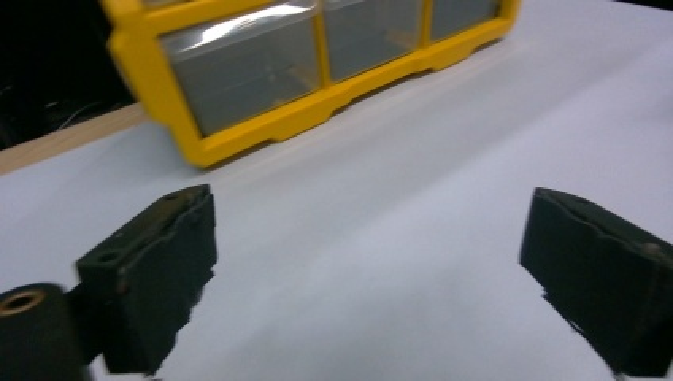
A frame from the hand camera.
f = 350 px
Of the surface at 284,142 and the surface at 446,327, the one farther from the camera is the surface at 284,142.
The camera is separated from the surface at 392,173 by 10 in.
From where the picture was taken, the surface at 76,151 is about 13 in away.
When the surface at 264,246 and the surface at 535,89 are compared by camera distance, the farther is the surface at 535,89.
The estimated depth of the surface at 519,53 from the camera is 15 in.
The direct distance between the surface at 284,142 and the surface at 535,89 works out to 10 in.
